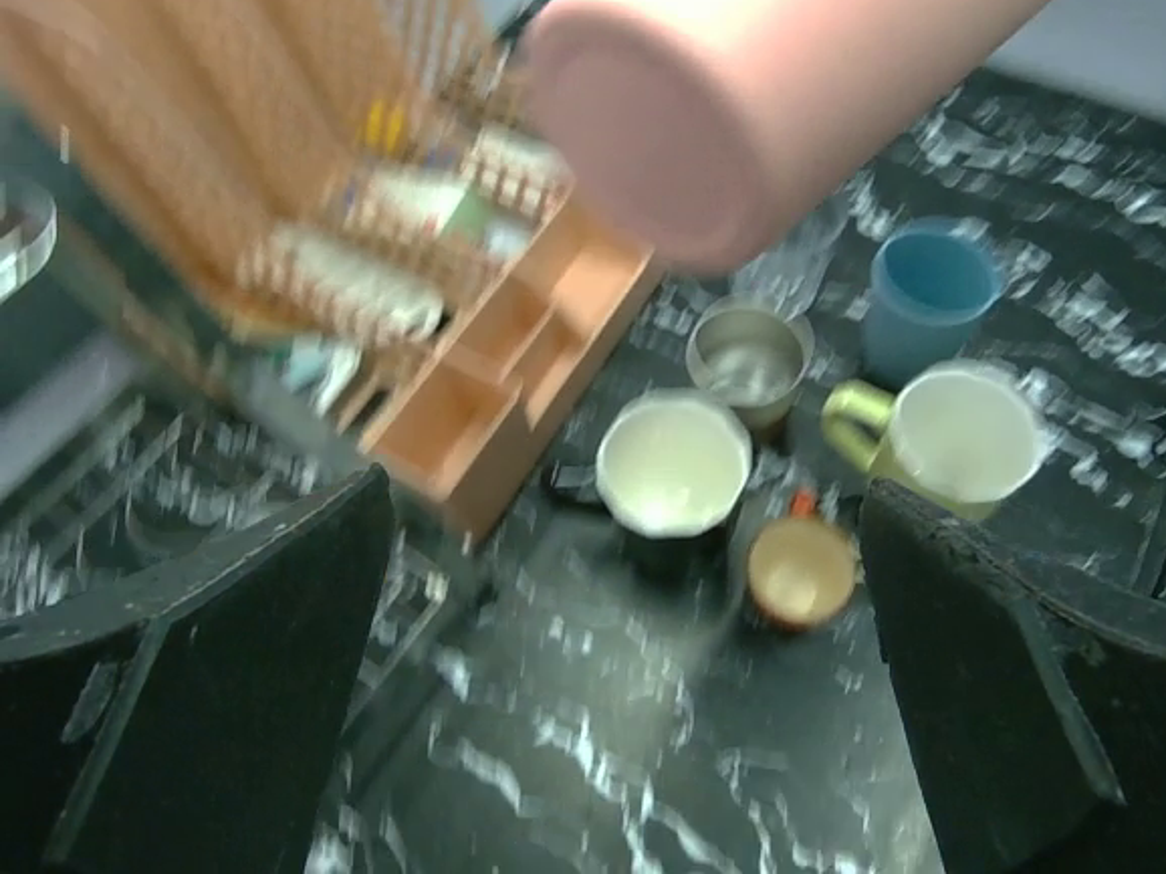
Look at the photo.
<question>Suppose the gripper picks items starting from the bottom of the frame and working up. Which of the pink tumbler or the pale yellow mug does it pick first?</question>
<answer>The pale yellow mug.</answer>
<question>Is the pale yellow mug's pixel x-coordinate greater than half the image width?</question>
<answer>Yes.</answer>
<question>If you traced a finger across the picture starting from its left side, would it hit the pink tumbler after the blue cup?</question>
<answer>No.</answer>
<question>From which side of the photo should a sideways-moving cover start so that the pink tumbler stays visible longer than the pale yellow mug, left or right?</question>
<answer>Right.</answer>
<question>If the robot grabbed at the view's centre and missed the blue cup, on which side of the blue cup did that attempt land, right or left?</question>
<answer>Left.</answer>
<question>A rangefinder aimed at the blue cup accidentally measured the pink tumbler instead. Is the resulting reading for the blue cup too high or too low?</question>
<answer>Too low.</answer>
